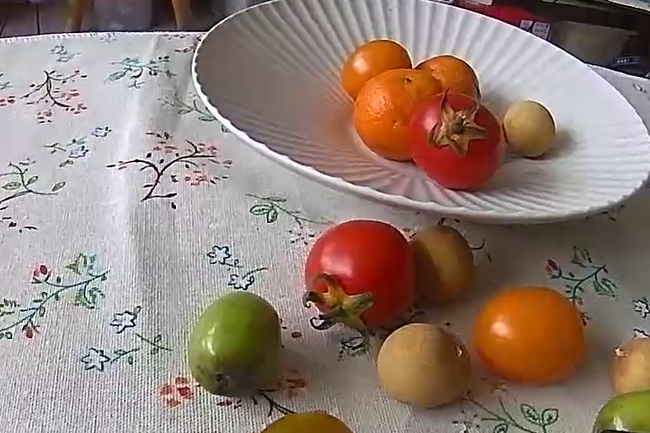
[request] If the picture were gradually cropped from its left side, which of the red tomato at (x=361, y=268) or the green fruit at (x=234, y=339) would survive longer?
[reply] the red tomato
[request] Trimming the picture from its right side, which would disappear sooner: the green fruit at (x=234, y=339) or the red tomato at (x=361, y=268)?
[reply] the red tomato
